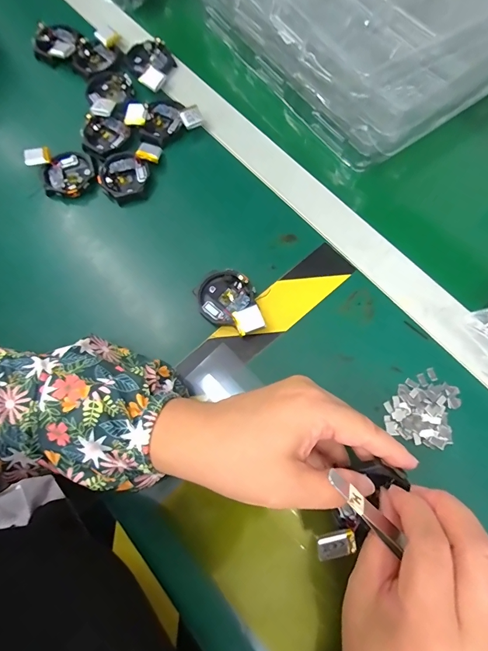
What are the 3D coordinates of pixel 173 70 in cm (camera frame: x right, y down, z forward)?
(-8.0, -29.0, 40.2)

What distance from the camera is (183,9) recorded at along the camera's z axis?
18.96 inches

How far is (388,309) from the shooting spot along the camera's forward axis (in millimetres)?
306

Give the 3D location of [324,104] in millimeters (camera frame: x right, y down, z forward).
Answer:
(80, -217, 346)

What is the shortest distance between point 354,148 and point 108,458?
348mm

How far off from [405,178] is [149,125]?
0.318 metres

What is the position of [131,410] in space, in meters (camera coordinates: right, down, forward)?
(-0.065, 0.049, 0.203)

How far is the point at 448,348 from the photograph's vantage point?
0.295 m

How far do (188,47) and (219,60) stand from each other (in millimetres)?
66

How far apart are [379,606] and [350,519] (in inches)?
1.89

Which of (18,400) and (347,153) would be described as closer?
(18,400)

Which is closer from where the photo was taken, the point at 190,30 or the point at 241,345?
the point at 241,345

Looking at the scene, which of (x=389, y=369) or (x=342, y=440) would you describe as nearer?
(x=342, y=440)

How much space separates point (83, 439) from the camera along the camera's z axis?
0.195m

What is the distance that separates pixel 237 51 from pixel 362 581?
525 millimetres

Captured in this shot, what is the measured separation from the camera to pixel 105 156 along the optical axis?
35.9cm

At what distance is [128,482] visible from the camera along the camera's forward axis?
8.73 inches

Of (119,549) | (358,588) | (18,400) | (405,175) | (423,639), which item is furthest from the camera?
(405,175)

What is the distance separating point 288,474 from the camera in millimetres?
181

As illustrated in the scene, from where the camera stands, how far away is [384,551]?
0.187 meters

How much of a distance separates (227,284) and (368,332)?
129 millimetres

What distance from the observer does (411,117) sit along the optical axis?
1.027 ft

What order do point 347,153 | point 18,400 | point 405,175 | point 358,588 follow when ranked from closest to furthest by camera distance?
point 358,588 < point 18,400 < point 347,153 < point 405,175
